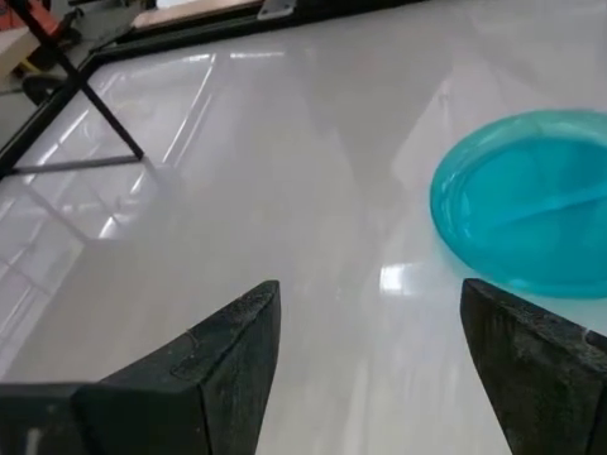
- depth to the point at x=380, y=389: 22.3 cm
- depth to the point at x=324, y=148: 36.9 cm
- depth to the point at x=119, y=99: 55.8 cm
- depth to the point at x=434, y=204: 27.4 cm
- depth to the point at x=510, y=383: 7.7 cm
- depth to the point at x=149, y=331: 29.9 cm
